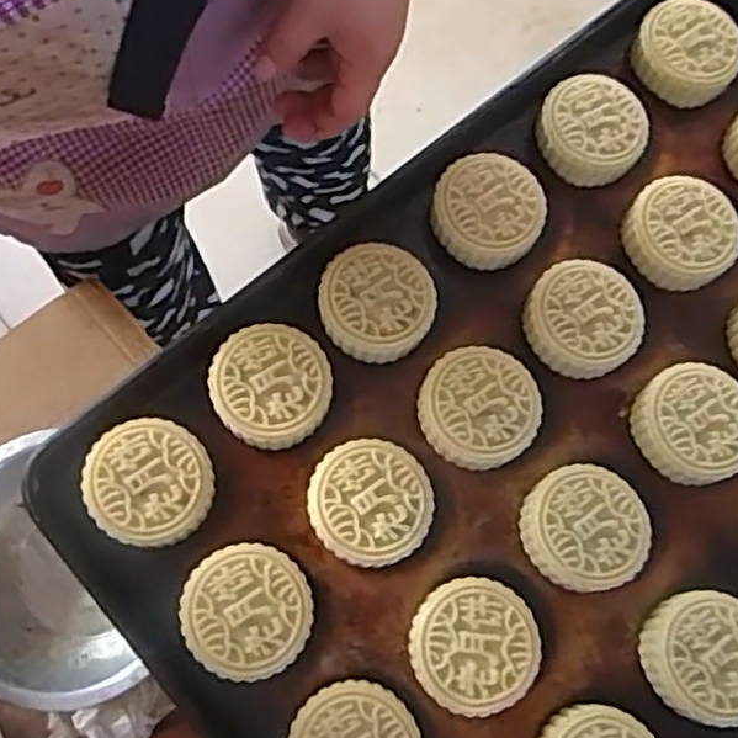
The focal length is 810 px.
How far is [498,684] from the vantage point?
1.423ft

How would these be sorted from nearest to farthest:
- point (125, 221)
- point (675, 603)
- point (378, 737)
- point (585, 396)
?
point (378, 737) → point (675, 603) → point (585, 396) → point (125, 221)

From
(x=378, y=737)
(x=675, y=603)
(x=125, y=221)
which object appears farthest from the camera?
(x=125, y=221)

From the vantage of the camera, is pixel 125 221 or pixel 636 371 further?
pixel 125 221

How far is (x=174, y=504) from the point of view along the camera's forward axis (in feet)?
1.467

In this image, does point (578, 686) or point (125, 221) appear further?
point (125, 221)

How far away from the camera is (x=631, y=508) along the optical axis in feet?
1.553

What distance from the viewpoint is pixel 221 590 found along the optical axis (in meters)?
0.437

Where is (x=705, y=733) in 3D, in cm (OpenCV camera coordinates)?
(18.9, 20.6, 45.5)

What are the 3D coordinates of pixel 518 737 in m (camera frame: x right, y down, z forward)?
(0.083, 0.207, 0.451)

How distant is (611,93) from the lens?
551 millimetres

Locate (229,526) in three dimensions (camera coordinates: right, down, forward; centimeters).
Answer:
(-8.2, 9.3, 47.2)

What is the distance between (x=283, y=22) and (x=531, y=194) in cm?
18.4

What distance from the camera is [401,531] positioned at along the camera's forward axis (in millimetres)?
453

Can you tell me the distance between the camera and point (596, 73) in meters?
0.560

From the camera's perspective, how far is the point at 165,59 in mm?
431

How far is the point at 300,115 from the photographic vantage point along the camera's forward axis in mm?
489

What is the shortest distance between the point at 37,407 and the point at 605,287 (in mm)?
441

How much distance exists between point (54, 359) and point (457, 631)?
0.402 m

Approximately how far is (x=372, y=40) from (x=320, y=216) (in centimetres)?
62.1

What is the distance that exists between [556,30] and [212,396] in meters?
1.206

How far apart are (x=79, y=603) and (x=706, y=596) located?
42.7 centimetres
